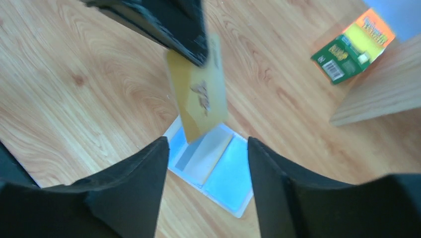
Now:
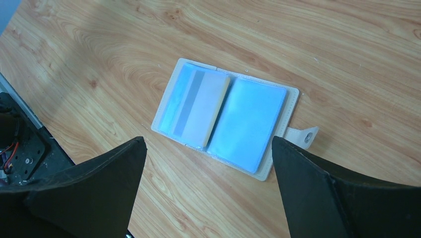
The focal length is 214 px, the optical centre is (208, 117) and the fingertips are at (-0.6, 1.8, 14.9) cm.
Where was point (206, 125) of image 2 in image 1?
[207, 168]
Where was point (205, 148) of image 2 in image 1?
[200, 186]
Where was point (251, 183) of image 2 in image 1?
[228, 218]
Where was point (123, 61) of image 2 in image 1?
[127, 73]
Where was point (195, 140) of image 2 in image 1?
[196, 178]
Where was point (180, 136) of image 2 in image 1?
[181, 171]
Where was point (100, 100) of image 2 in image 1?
[85, 102]
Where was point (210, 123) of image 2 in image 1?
[210, 167]
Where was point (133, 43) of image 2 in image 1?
[143, 60]
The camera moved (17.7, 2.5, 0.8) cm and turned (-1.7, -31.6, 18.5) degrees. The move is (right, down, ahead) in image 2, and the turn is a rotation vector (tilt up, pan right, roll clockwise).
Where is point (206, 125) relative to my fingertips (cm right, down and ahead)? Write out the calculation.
Same point in image 1: (207, 168)
Lens distortion: small
Corrected for the turn = (207, 168) rotated by (1.7, 31.6, -18.5) degrees = (356, 146)
Disparity in x = 356 - 206 = 150 px
Pixels from centre = 356 - 208 = 148 px
Depth = (focal length * move right - pixels from centre * move ahead) / disparity = (214 * 17.7 - 148 * 0.8) / 150 = (3787.8 - 118.4) / 150 = 3669.4 / 150 = 24.5 cm
Right of the camera = (x - centre x) * depth / focal length = (206 - 208) * 24.5 / 214 = -0.2 cm
Down from the camera = (y - centre y) * depth / focal length = (125 - 117) * 24.5 / 214 = 0.9 cm
Offset = (right, down, depth) - fingertips = (-0.2, 0.9, 24.5) - (-0.6, 1.8, 14.9) = (0.4, -0.9, 9.6) cm
Between the fingers? no
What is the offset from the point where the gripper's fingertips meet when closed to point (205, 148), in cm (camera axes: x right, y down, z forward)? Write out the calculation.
Same point in image 1: (200, 186)
Lens distortion: small
Corrected for the turn = (200, 186) rotated by (1.7, 31.6, -18.5) degrees = (353, 168)
Disparity in x = 353 - 205 = 148 px
Pixels from centre = 353 - 208 = 145 px
Depth = (focal length * move right - pixels from centre * move ahead) / disparity = (214 * 17.7 - 145 * 0.8) / 148 = (3787.8 - 116) / 148 = 3671.8 / 148 = 24.8 cm
Right of the camera = (x - centre x) * depth / focal length = (205 - 208) * 24.8 / 214 = -0.3 cm
Down from the camera = (y - centre y) * depth / focal length = (148 - 117) * 24.8 / 214 = 3.6 cm
Offset = (right, down, depth) - fingertips = (-0.3, 3.6, 24.8) - (-0.6, 1.8, 14.9) = (0.3, 1.8, 9.9) cm
Between the fingers? no
